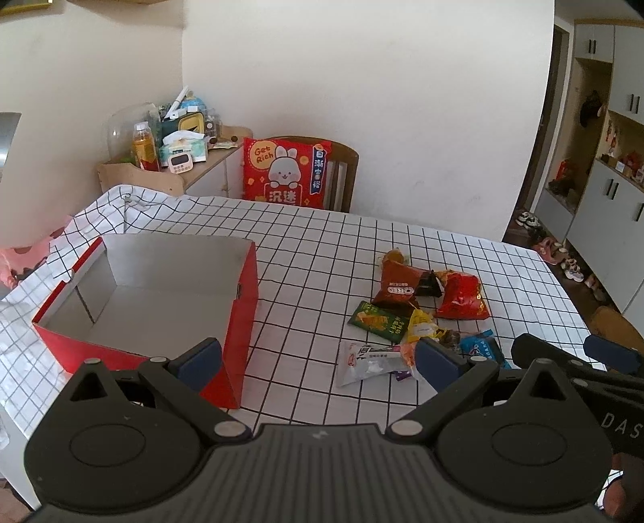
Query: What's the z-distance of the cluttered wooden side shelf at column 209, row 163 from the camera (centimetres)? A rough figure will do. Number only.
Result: 90
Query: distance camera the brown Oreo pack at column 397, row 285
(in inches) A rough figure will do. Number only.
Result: 18
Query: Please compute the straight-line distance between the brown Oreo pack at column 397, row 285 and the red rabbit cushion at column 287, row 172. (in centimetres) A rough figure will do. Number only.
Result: 82
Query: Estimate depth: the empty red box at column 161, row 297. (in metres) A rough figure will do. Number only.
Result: 0.45
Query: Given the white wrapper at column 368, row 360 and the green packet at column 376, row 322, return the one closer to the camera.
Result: white wrapper
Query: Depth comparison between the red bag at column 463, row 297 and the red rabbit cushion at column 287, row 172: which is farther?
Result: red rabbit cushion
